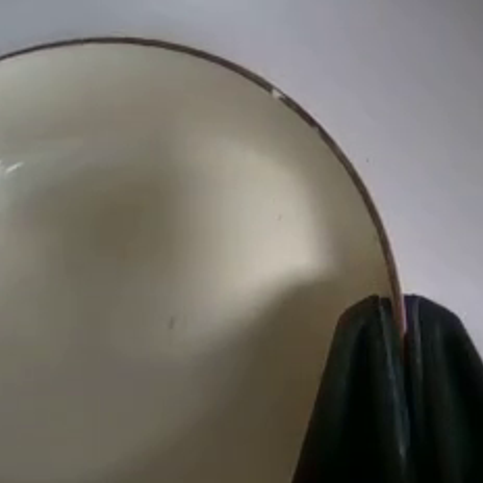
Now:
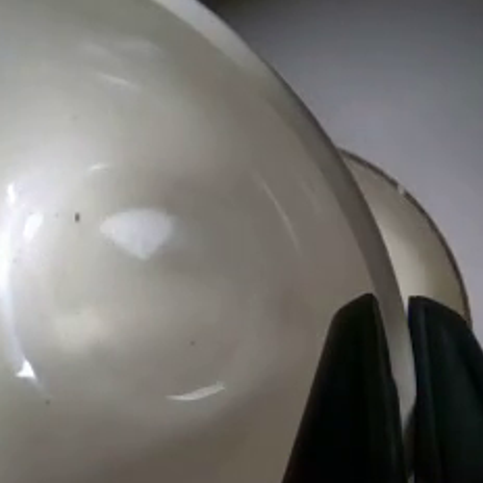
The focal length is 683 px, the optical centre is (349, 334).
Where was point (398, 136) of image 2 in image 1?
[274, 4]
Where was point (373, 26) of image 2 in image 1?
out of view
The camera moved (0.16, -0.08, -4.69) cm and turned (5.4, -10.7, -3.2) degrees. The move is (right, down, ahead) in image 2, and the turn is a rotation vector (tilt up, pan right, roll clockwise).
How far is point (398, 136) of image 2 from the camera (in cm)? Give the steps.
In image 1: (274, 4)
Lens distortion: small
Without the rotation = (274, 4) rotated by (-5.4, 10.7, 3.2) degrees = (418, 80)
Disparity in y = 80 − 136 = -56 px
Pixels from centre = 80 − 334 = -254 px
Depth = (focal length × move down − pixels from centre × move ahead) ÷ disparity = (683 × (-0.08) − (-254) × (-4.69)) ÷ (-56) = (-54.64 − 1191.26) ÷ (-56) = -1245.9 ÷ (-56) = 22.2 cm
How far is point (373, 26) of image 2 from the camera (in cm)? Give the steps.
In image 1: out of view, so can't triangulate
Depth by eye ≈ 23.4 cm
